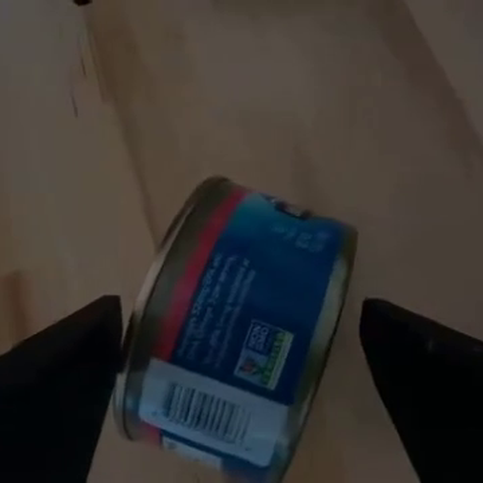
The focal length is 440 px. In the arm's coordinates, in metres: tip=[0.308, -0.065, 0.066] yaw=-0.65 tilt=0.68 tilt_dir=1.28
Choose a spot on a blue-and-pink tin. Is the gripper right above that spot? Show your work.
Blue-and-pink tin: pixel (234, 334)
Spot straight below the gripper: (249, 321)
Error right in the image ≈ -0.001 m
Error up in the image ≈ -0.005 m
Image right, in the arm's axes = (cos(yaw), sin(yaw)) = (cos(-0.65), sin(-0.65)) = (0.796, -0.605)
Image up, in the arm's axes = (-sin(yaw), cos(yaw)) = (0.605, 0.796)
Move = error right · image right + error up · image up = -0.001 · (0.796, -0.605) + (-0.005) · (0.605, 0.796) = (-0.004, -0.003) m
New position = tip + move = (0.308, -0.065) + (-0.004, -0.003) = (0.304, -0.068) m
Length of the move = √((-0.004)² + (-0.003)²) = 0.005 m
Lined up (within 0.02 m)? 0.005 < 0.02, so yes
